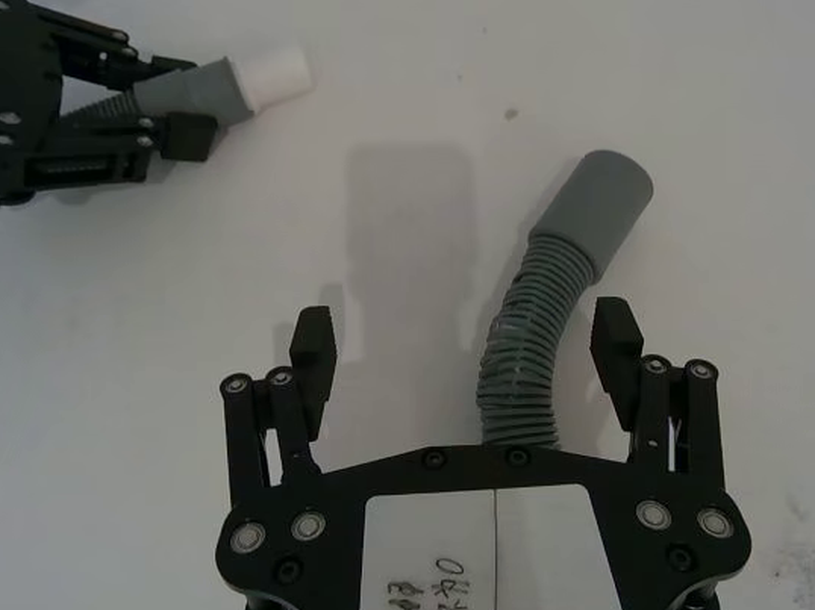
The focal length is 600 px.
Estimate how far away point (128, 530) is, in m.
0.182
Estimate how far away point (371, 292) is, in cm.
21.4
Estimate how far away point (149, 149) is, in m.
0.217
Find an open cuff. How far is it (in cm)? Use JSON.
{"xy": [602, 202], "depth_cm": 18.5}
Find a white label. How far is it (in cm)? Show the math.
Pixel: (485, 560)
Edge pixels: (364, 552), (605, 552)
Apparent span = 605 − 364 = 241 px
Physical span ≈ 4.1 cm
Distance = focal length × physical span / apparent span = 600 × 4.1 / 241 = 10.2 cm
